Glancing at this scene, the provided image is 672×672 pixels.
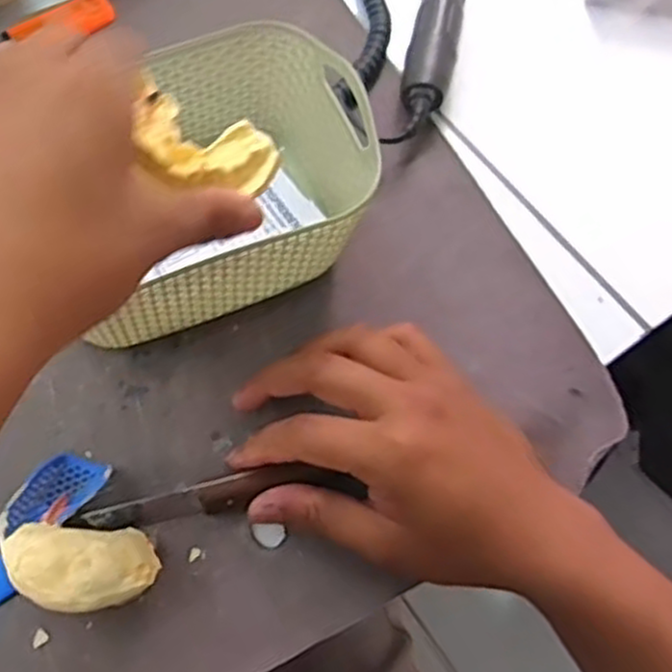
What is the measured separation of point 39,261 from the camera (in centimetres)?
19.9

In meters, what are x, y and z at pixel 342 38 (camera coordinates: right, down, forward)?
(0.003, -0.184, 0.458)

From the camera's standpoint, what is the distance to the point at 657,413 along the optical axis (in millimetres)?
839

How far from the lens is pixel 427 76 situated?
0.426 m

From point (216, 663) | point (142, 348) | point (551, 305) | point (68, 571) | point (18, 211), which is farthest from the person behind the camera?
point (551, 305)

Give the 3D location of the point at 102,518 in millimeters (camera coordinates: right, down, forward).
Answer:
(-108, 84, 338)

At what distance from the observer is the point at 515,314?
16.29 inches

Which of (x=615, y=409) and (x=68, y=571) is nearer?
(x=68, y=571)

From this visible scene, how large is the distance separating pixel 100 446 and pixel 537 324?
233mm

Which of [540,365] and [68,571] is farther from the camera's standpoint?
[540,365]

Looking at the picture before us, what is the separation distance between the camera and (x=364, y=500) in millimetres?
343

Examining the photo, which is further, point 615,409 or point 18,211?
point 615,409

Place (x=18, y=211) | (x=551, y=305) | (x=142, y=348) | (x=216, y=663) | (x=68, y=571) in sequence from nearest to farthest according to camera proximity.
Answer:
(x=18, y=211)
(x=68, y=571)
(x=216, y=663)
(x=142, y=348)
(x=551, y=305)

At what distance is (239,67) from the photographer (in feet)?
1.233

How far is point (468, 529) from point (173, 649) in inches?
5.51

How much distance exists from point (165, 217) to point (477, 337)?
21.2 centimetres

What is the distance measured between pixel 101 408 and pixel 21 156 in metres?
0.185

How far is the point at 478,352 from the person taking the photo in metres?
0.403

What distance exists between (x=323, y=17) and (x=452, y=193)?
142 mm

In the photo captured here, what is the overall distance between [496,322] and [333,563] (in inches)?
5.96

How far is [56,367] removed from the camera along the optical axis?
366mm

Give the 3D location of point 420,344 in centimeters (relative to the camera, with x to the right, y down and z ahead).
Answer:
(3.9, 0.3, 37.0)

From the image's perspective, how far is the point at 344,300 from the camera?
0.400 metres
